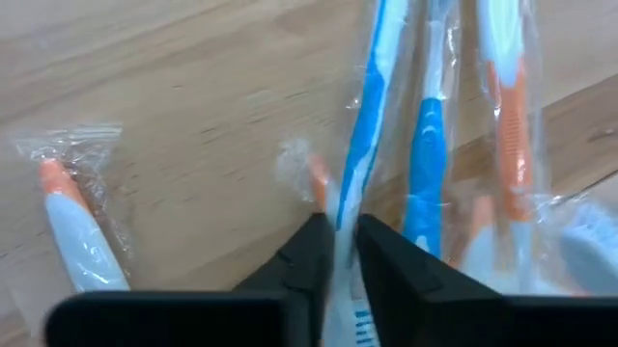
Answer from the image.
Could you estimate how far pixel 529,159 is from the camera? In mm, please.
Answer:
~121 millimeters
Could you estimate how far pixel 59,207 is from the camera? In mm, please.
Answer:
~89 millimeters
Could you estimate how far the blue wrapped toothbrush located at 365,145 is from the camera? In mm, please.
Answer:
~106 millimeters
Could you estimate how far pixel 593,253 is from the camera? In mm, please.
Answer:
~124 millimeters
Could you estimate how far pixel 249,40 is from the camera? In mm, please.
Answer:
~103 millimeters
